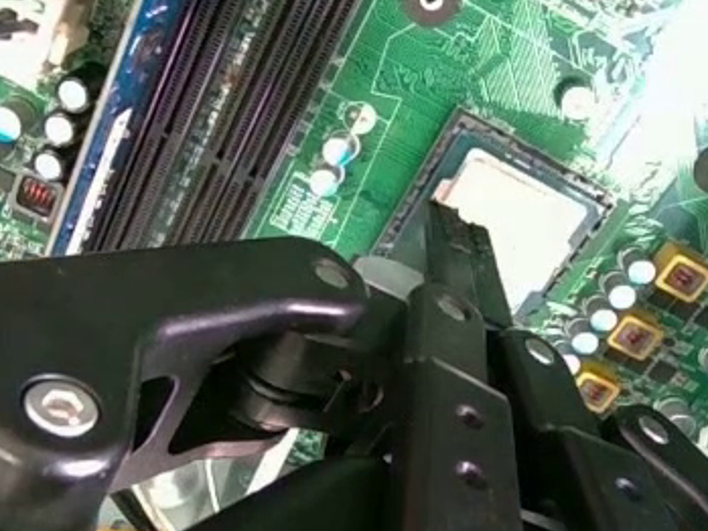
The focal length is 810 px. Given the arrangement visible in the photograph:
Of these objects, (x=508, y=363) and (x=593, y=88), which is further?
(x=593, y=88)

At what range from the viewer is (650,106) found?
0.17 meters

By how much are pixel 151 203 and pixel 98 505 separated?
4.79 inches

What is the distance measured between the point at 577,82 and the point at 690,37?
2.4 centimetres

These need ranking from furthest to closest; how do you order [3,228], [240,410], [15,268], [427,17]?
[3,228] > [427,17] > [240,410] > [15,268]

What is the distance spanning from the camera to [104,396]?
76 millimetres

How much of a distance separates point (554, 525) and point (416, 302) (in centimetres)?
4.0

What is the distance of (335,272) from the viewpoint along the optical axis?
0.12 meters

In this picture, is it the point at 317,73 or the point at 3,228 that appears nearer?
the point at 317,73

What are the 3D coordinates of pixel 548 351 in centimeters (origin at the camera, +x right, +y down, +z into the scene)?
(3.2, 1.4, 12.9)

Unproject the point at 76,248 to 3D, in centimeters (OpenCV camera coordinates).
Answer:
(-6.1, -0.4, 17.8)

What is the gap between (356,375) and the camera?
0.11 m

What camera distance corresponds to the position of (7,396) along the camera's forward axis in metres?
0.07

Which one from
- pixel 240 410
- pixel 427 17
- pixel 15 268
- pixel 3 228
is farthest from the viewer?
pixel 3 228

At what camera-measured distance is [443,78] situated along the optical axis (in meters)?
0.17

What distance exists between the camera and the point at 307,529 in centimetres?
7.4

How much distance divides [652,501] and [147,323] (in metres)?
0.06

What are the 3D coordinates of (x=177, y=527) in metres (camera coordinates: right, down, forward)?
(-0.051, 0.076, 0.230)

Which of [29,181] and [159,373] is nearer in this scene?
[159,373]

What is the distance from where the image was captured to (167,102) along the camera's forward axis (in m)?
0.18

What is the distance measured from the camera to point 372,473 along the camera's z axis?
0.280ft

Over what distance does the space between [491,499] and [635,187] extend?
120mm

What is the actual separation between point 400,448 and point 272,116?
4.20 inches
